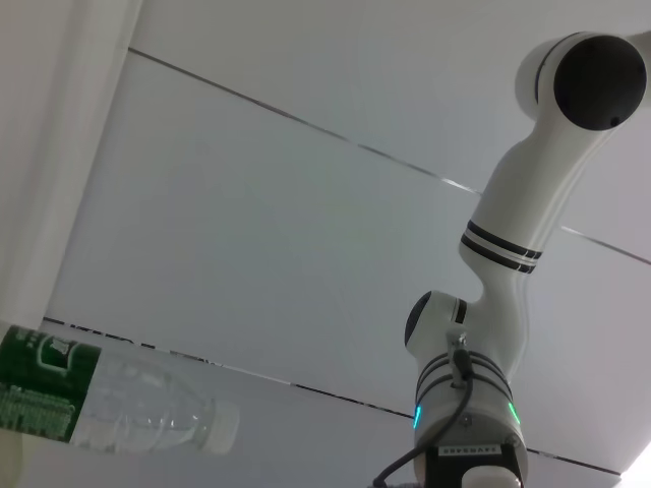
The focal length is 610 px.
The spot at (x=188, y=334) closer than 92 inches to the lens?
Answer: yes
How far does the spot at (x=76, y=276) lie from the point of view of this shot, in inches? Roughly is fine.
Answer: 34 inches
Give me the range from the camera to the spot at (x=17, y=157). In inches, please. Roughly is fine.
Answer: 16 inches
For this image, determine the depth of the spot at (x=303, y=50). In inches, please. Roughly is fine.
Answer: 31 inches
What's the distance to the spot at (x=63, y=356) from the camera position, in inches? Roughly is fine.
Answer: 15 inches
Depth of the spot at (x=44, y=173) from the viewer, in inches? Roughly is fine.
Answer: 20 inches
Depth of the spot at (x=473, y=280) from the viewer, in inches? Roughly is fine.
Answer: 38 inches
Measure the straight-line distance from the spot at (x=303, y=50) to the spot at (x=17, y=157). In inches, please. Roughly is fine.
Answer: 18 inches
